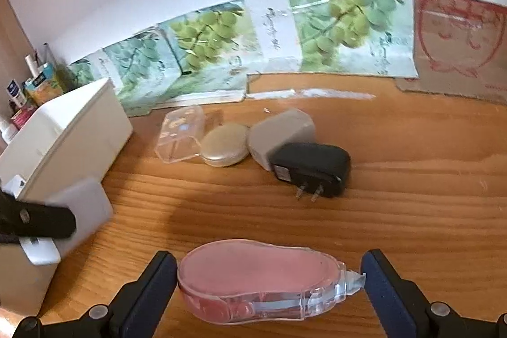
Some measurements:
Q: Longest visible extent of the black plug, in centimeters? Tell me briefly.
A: Measured along its longest side, the black plug is about 6.2 centimeters.
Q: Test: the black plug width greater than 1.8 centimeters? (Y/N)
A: Y
